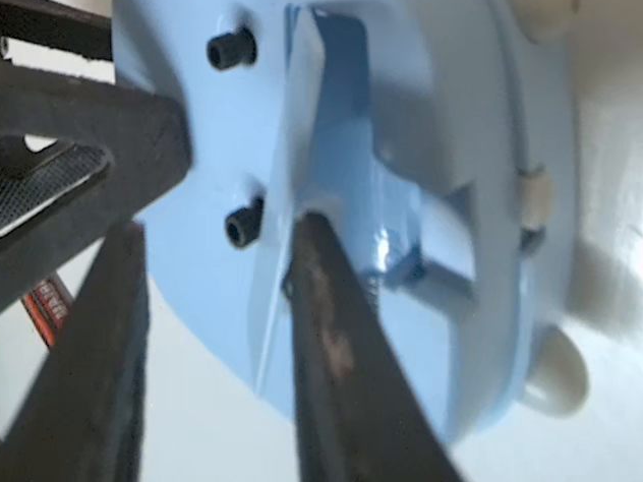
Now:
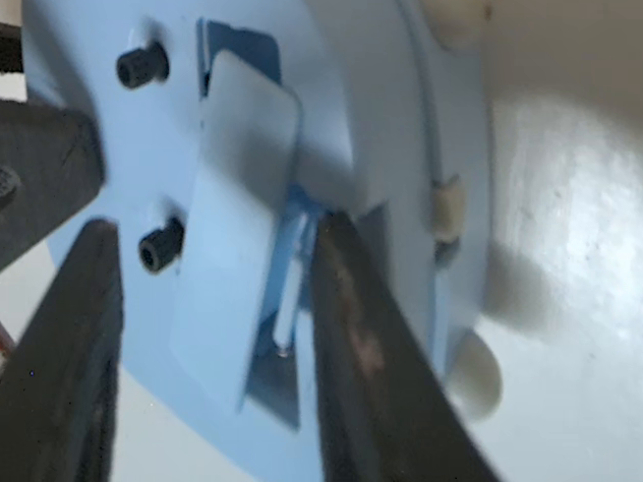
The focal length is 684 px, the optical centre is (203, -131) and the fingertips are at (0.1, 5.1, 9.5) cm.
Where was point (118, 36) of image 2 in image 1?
[208, 21]
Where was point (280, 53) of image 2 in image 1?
[368, 40]
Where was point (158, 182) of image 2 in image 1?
[243, 163]
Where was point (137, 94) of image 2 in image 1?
[226, 76]
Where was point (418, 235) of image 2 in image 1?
[504, 222]
